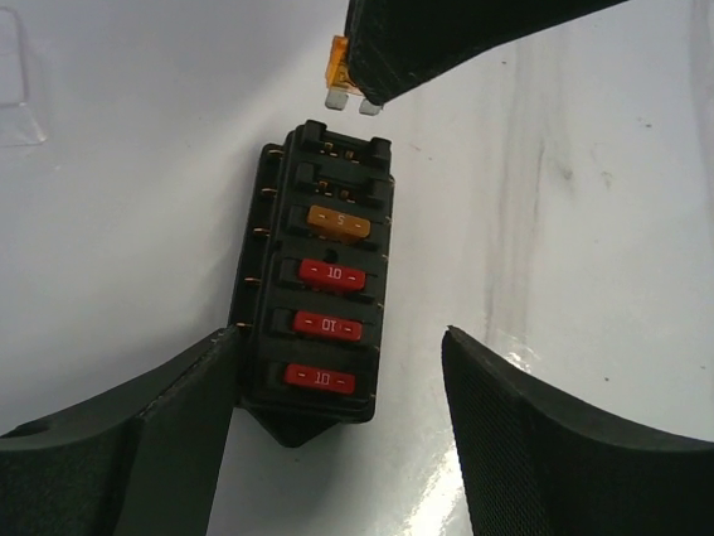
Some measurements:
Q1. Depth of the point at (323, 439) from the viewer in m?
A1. 0.162 meters

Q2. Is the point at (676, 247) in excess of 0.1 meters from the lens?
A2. yes

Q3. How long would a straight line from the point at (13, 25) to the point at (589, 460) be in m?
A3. 0.220 meters

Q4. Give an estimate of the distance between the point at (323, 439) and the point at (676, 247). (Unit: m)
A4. 0.192 meters

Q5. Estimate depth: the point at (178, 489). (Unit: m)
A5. 0.095 meters

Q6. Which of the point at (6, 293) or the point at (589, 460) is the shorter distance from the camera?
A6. the point at (589, 460)

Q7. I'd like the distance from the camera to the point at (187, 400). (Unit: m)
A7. 0.098 meters

